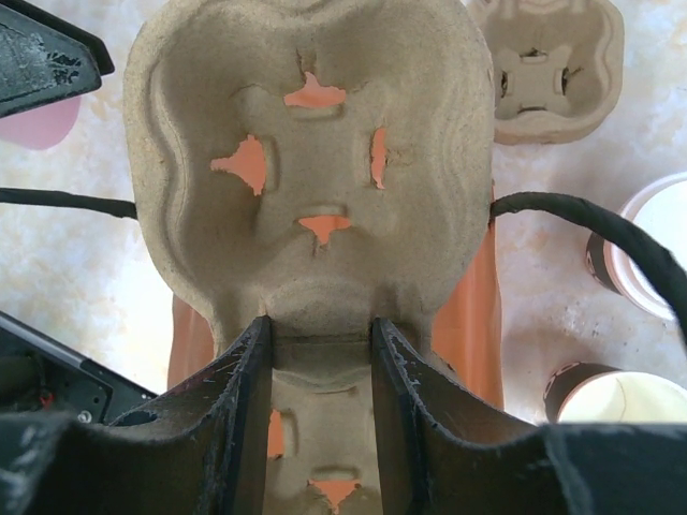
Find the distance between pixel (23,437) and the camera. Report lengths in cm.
3.2

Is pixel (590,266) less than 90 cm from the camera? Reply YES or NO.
YES

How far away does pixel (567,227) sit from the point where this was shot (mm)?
393

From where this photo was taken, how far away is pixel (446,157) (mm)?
133

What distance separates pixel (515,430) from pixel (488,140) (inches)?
3.6

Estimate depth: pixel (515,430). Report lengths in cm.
6.4

